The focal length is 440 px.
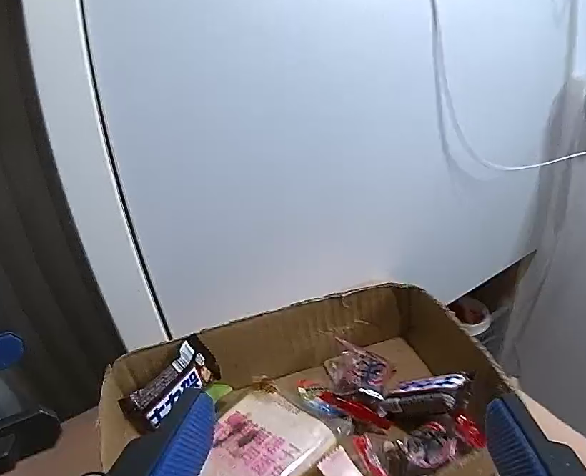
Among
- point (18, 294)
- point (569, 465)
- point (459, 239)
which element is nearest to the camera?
point (569, 465)

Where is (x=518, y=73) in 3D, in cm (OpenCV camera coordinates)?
(30.2, -23.7, 52.3)

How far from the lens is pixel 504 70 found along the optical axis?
1.662 ft

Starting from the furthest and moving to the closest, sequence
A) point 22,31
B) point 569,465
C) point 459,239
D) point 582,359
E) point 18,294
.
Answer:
1. point 582,359
2. point 459,239
3. point 18,294
4. point 22,31
5. point 569,465

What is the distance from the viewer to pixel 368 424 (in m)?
0.293

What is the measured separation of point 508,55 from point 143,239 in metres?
0.492

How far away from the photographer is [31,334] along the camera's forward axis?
0.455 metres

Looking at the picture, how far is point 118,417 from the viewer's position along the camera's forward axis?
302 millimetres

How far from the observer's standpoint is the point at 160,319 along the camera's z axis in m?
0.398

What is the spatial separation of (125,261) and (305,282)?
0.675ft

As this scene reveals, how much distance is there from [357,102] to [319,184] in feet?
0.297

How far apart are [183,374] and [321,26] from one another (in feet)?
1.040

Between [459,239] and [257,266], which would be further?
[459,239]

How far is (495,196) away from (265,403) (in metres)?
0.485

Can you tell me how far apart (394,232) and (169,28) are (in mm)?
351

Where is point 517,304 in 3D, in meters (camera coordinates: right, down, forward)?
(0.465, 0.133, 0.826)

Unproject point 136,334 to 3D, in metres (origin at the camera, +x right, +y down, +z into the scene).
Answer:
(-0.146, 0.085, 0.380)

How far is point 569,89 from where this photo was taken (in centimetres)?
58.5

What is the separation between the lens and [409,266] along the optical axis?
56.7 centimetres

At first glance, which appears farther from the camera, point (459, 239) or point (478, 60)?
point (459, 239)

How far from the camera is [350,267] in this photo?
0.511 m

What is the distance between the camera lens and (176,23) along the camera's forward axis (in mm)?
298

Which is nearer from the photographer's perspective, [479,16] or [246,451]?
[246,451]
